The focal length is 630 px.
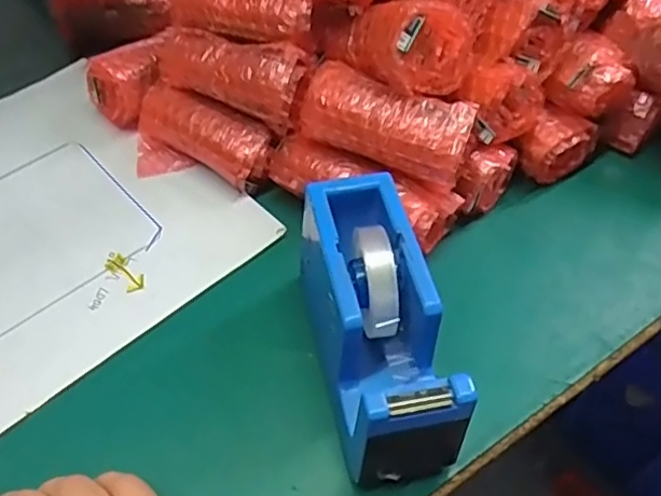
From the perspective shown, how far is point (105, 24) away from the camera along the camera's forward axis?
1.634 ft

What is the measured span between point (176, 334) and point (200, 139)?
0.13 m

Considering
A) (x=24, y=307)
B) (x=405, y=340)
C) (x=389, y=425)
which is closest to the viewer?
(x=389, y=425)

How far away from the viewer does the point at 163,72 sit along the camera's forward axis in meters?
0.42

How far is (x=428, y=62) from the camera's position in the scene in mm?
349

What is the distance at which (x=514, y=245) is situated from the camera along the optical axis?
1.314 ft

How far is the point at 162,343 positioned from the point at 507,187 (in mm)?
238

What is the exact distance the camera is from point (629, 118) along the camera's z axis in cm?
42.3

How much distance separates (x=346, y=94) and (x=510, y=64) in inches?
3.84

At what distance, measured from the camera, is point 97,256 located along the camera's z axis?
372 millimetres

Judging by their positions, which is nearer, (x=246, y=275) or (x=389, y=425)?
(x=389, y=425)

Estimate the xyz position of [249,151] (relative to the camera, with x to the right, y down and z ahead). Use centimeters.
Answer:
(-5.0, -6.0, 38.7)

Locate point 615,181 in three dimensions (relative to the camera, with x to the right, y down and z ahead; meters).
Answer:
(0.192, -0.045, 0.439)

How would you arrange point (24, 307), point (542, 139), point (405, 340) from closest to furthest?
1. point (405, 340)
2. point (24, 307)
3. point (542, 139)

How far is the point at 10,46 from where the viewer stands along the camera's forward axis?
58.5cm

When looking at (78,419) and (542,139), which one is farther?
(542,139)

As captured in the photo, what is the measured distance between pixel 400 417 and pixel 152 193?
0.24m

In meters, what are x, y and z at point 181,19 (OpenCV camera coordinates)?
(-0.098, -0.150, 0.407)

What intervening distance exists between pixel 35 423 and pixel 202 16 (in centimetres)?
26.5

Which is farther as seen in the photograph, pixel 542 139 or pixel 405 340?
pixel 542 139

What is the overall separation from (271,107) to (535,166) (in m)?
0.17

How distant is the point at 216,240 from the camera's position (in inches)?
15.13

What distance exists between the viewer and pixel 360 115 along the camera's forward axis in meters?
0.36
